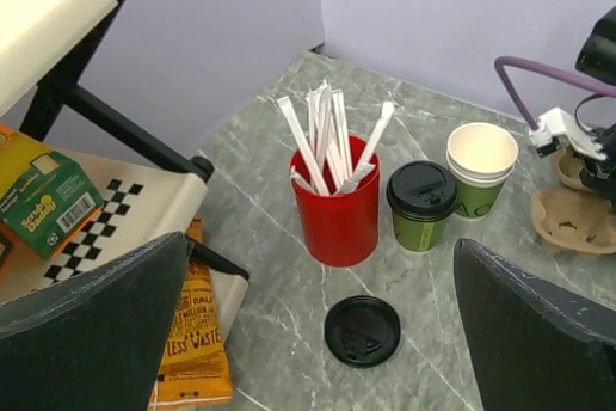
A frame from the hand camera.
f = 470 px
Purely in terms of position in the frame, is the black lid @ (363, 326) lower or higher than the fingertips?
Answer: lower
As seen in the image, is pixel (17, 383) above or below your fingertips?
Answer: below
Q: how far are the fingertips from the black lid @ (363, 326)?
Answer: 17.7 inches
